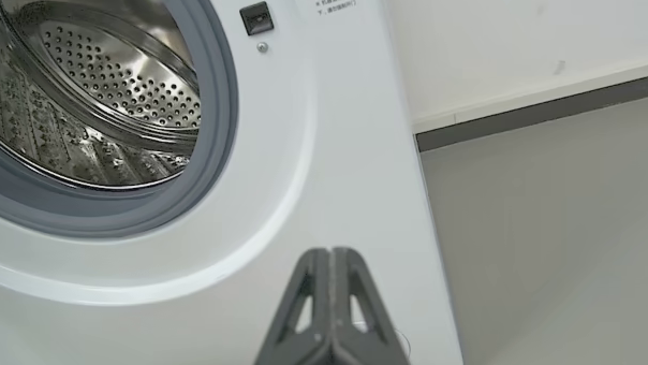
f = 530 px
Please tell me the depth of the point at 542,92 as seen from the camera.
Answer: 1042 millimeters.
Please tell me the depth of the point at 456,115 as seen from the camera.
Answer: 1080 millimeters.
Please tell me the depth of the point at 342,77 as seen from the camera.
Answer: 437 millimeters.
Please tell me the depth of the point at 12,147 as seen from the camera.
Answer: 607 millimeters.
